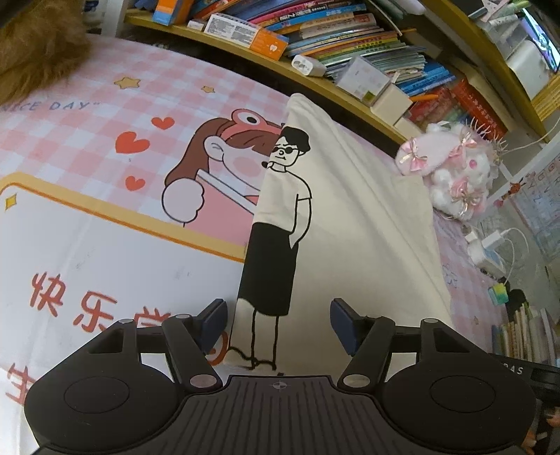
In this image, is the point at (183,124) over 100 mm away from the camera? (yes/no)
yes
what is distance of the point at (84,296) to the camera
Measure in millimetres.
123
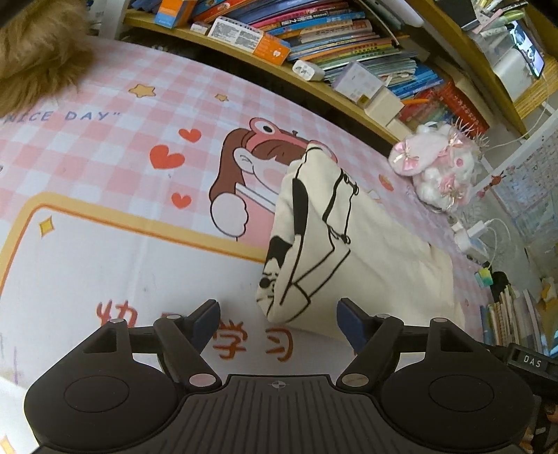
In this image, is the point at (407,73) over 1000 mm away from the camera? (yes/no)
no
what is distance of the point at (168,307) to the camera
Measure in millimetres.
152
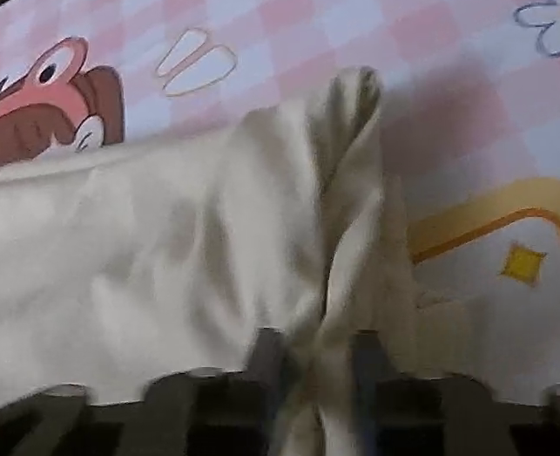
In this image, is the point at (302,213) over 100 mm away from the camera? (yes/no)
yes
what is distance of the point at (340,232) to the camera
Measure in millimetres.
156
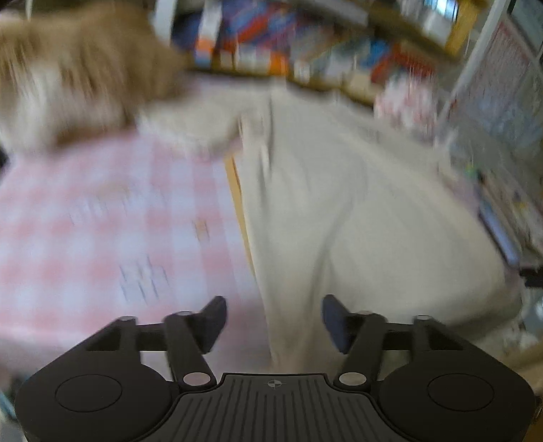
In this image, is the point at (233,94) over 200 mm away from the camera? (yes/no)
yes
what is distance of the point at (88,173) to the camera
Measure in millimetres.
258
